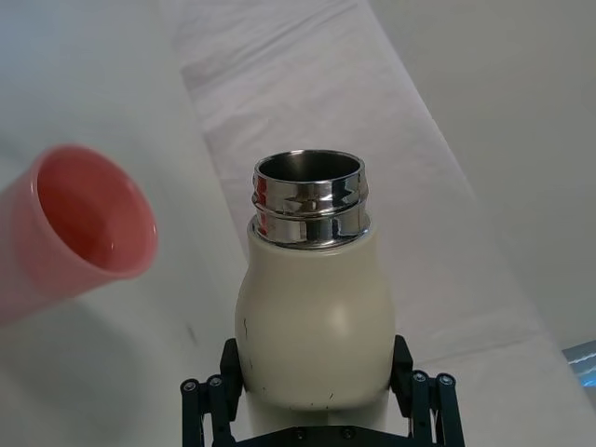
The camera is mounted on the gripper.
(1) Say the depth of point column 42, row 418. Use centimeters. Leave out the unit.
Solution: 18.3
(2) For this image, determine the depth of point column 307, row 201. Use centimeters. Leave out the unit.
Solution: 12.3
(3) distance from camera to point column 226, row 331 in centimeters? Leave out the unit.
Solution: 37.2
(4) camera to point column 328, row 88 longer than camera to point column 487, row 336?
Solution: Yes
